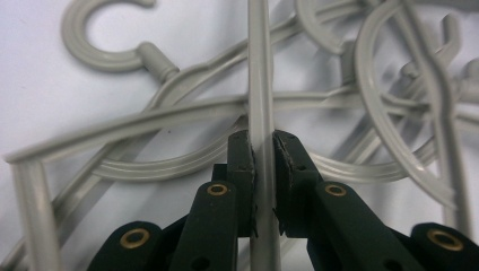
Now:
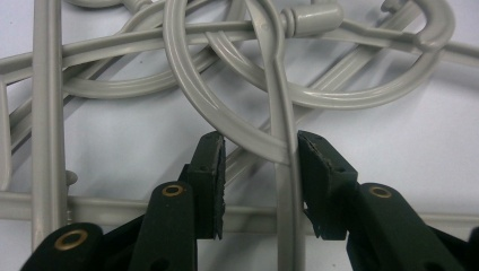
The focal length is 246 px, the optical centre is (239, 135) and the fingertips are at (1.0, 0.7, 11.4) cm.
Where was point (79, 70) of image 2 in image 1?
[109, 150]
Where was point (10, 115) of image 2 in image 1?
[53, 202]
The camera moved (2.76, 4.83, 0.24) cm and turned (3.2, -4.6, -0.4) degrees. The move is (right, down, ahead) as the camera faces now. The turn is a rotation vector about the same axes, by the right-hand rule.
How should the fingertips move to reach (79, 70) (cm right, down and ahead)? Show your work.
Same point in image 1: (109, 150)
Lens distortion: small
With the camera's turn undone = (109, 150) rotated by (-3.2, 4.6, 0.4) degrees = (133, 162)
Parallax in y = 162 - 70 = 92 px
Pixels from centre = 162 - 135 = 27 px
Depth = (focal length * move down - pixels from centre * move ahead) / parallax = (246 * 4.83 - 27 * 0.24) / 92 = (1188.18 - 6.48) / 92 = 1181.7 / 92 = 12.8 cm
Right of the camera = (x - centre x) * depth / focal length = (79 - 239) * 12.8 / 246 = -8.3 cm
Down from the camera = (y - centre y) * depth / focal length = (70 - 135) * 12.8 / 246 = -3.4 cm
From the fingertips = (right, down, depth) - fingertips = (-8.3, -3.4, 12.8) - (1.0, 0.7, 11.4) = (-9.3, -4.1, 1.4) cm
Is that point where the fingertips would close? no
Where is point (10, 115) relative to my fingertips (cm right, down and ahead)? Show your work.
Same point in image 1: (53, 202)
Lens distortion: small
With the camera's turn undone = (53, 202) rotated by (-3.2, 4.6, 0.4) degrees = (79, 212)
Parallax in y = 212 - 115 = 97 px
Pixels from centre = 212 - 135 = 77 px
Depth = (focal length * move down - pixels from centre * move ahead) / parallax = (246 * 4.83 - 77 * 0.24) / 97 = (1188.18 - 18.48) / 97 = 1169.7 / 97 = 12.1 cm
Right of the camera = (x - centre x) * depth / focal length = (10 - 239) * 12.1 / 246 = -11.3 cm
Down from the camera = (y - centre y) * depth / focal length = (115 - 135) * 12.1 / 246 = -1.0 cm
From the fingertips = (right, down, depth) - fingertips = (-11.3, -1.0, 12.1) - (1.0, 0.7, 11.4) = (-12.3, -1.7, 0.7) cm
Is that point where the fingertips would close? no
